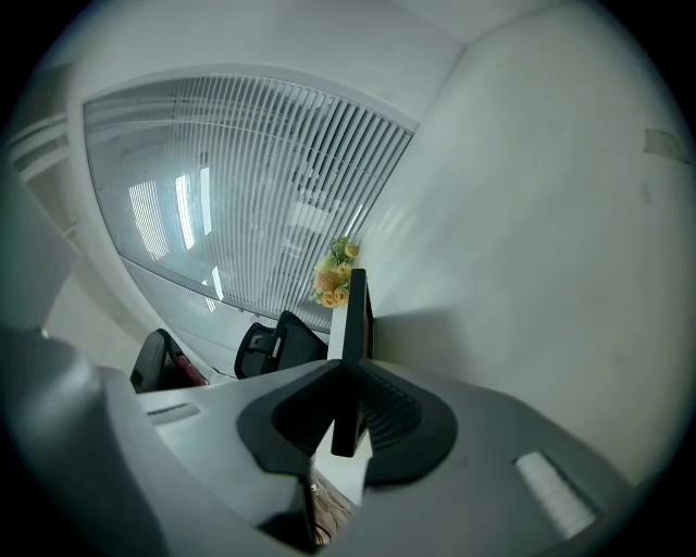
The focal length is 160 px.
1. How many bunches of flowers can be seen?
Just one
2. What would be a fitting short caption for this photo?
Gripper's view of an office corner
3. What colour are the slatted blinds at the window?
The blinds are whitish grey.
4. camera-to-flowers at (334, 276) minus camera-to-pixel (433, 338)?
Roughly 308 mm.
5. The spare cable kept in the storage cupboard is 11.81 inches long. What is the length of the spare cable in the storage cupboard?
The spare cable is 11.81 inches long.
